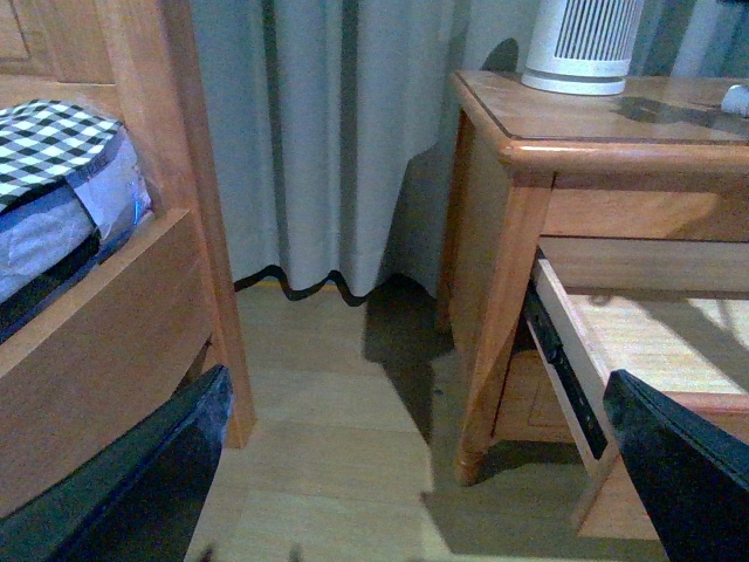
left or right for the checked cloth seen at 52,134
Hmm, left.
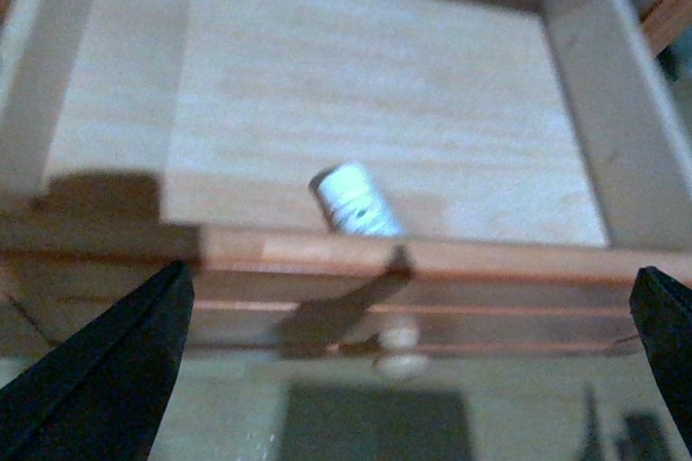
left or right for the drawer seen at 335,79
Hmm, left.
